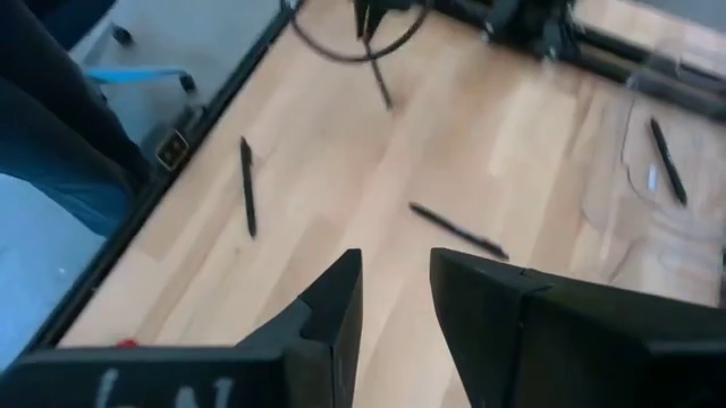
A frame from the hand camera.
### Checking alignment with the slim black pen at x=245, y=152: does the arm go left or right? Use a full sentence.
The lateral correction needed for the slim black pen at x=245, y=152 is to the left.

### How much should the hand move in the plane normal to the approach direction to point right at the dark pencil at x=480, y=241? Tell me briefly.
Move 14.6cm right and 16.5cm down.

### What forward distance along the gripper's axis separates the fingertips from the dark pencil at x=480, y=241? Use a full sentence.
In the pointing direction, the distance still to close between the jaws and the dark pencil at x=480, y=241 is 34.1cm.

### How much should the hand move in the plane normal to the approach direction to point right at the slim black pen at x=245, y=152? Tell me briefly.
Go 17.2cm left and 5.9cm down.

